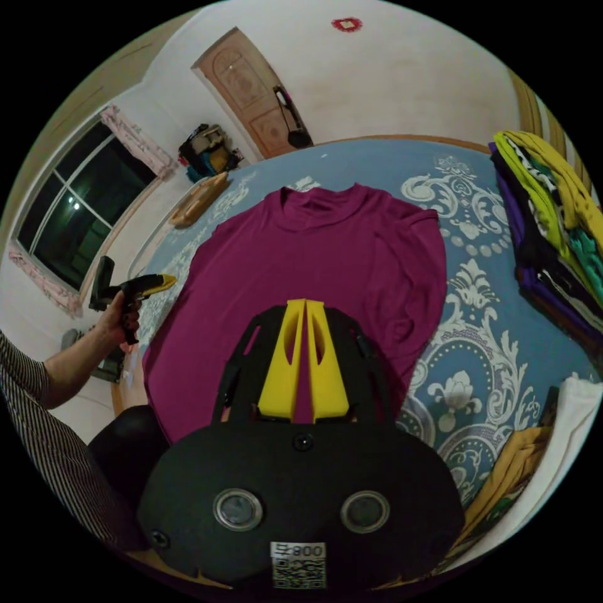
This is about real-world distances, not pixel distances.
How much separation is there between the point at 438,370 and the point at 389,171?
1.893 ft

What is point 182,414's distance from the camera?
1.119ft

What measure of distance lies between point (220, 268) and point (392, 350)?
54.7 cm

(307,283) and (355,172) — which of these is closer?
(307,283)

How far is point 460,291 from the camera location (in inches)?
8.90

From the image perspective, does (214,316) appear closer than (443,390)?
No

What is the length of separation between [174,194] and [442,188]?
4.735m

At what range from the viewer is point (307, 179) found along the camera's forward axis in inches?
22.98

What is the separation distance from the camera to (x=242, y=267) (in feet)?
1.614

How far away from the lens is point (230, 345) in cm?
37.9

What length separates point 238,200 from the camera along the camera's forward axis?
0.804 metres

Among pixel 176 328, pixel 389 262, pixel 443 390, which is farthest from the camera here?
pixel 176 328

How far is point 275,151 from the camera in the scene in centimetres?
272.6

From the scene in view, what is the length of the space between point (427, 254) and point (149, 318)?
1099 mm

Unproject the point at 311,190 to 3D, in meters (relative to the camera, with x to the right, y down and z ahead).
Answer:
(0.025, -0.364, 0.475)

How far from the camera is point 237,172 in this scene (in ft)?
3.741

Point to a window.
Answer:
[81,207]

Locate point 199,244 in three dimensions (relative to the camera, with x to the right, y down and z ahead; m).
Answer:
(-0.520, -0.319, 0.767)

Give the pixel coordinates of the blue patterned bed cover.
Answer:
(477,352)
